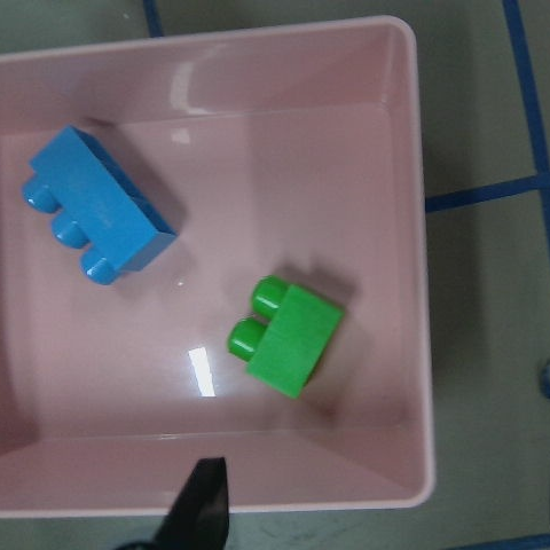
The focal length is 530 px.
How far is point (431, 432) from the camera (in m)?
0.258
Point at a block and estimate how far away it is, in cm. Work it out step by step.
Location: (78, 180)
Opposite edges: (43, 149), (142, 268)
Size in pixels = √((142 − 43)² + (268 − 149)²) = 155 px
Physical size ≈ 9.9 cm
Depth = focal length × physical size / size in pixels = 530 × 9.9 / 155 = 33.9 cm
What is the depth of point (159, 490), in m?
0.284
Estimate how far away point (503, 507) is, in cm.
35.9
